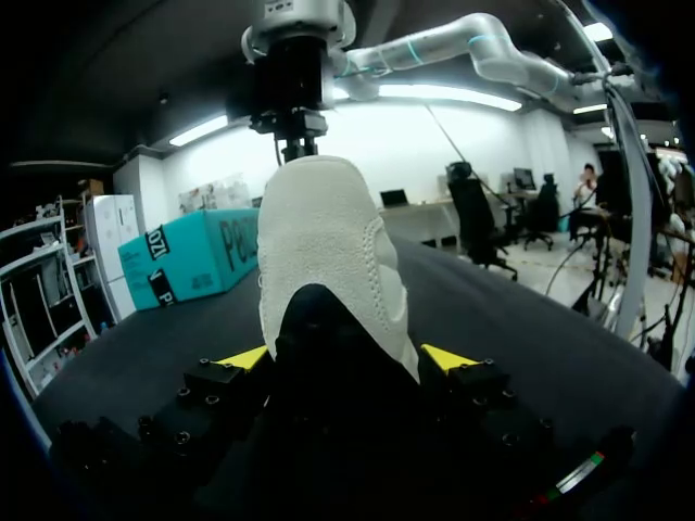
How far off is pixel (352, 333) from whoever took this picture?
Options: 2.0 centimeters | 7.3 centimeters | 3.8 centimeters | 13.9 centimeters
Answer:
7.3 centimeters
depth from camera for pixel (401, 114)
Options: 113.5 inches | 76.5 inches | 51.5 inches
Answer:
113.5 inches
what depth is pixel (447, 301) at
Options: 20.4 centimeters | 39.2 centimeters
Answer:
20.4 centimeters
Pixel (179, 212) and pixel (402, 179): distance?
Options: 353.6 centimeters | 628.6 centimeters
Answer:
353.6 centimeters
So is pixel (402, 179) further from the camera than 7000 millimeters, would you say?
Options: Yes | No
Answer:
No
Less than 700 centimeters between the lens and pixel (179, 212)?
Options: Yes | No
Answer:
Yes
